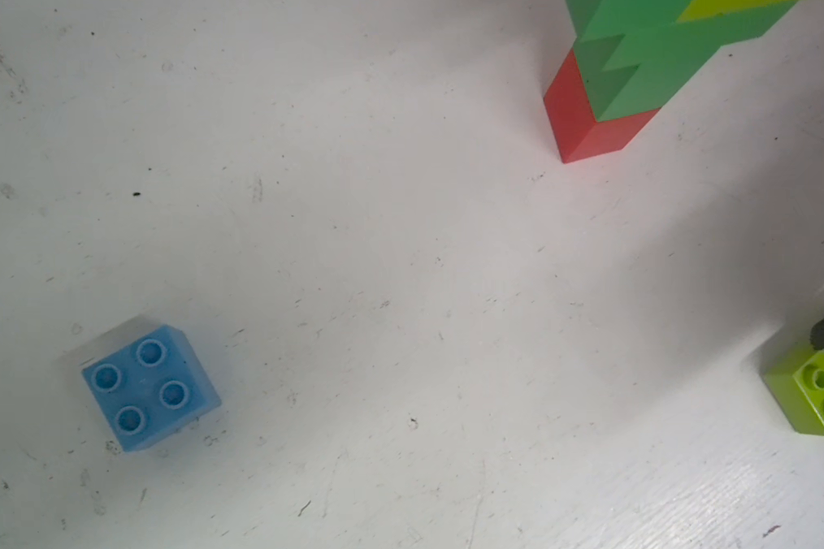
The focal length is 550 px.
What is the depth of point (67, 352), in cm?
20.8
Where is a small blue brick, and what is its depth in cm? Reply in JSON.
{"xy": [149, 384], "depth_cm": 19.5}
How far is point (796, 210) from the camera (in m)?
0.278
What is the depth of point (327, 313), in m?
0.228
